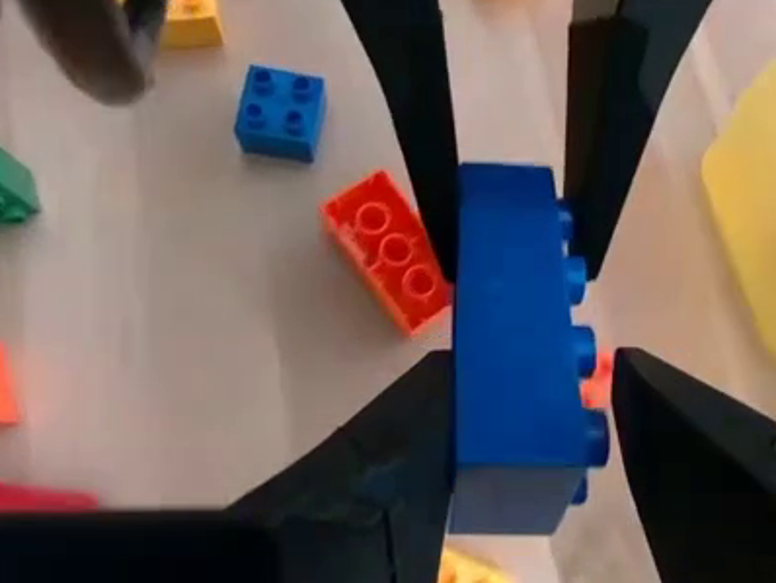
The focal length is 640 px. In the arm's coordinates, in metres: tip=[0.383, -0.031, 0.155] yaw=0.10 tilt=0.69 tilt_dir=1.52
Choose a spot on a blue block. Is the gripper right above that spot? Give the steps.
Blue block: pixel (531, 437)
Spot straight below the gripper: (532, 391)
Gap right in the image ~ -0.004 m
Gap up in the image ~ -0.010 m
Image right, in the arm's axes = (cos(yaw), sin(yaw)) = (cos(0.10), sin(0.10)) = (0.995, 0.100)
Image up, in the arm's axes = (-sin(yaw), cos(yaw)) = (-0.100, 0.995)
Move = gap right * image right + gap up * image up = -0.004 * (0.995, 0.100) + (-0.010) * (-0.100, 0.995) = (-0.003, -0.010) m
Goal = tip + move = (0.383, -0.031) + (-0.003, -0.010) = (0.380, -0.041) m
Distance to move = sqrt((-0.003)**2 + (-0.010)**2) = 0.010 m
Lined up (within 0.02 m)? 0.010 < 0.02, so yes
